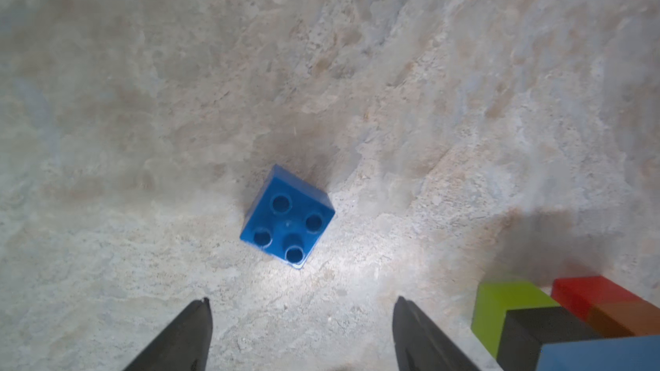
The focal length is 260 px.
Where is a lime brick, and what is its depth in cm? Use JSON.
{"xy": [504, 301], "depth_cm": 13.7}
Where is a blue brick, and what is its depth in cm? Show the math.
Pixel: (288, 217)
Edges: (256, 200), (321, 236)
Apparent size = sqrt((321 - 256)**2 + (236 - 200)**2) = 74 px
Actual size ~ 3.1 cm
Depth = focal length * actual size / apparent size = 260 * 3.1 / 74 = 10.9 cm
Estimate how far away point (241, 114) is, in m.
0.114
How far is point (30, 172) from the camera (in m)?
0.112
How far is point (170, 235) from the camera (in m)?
0.124
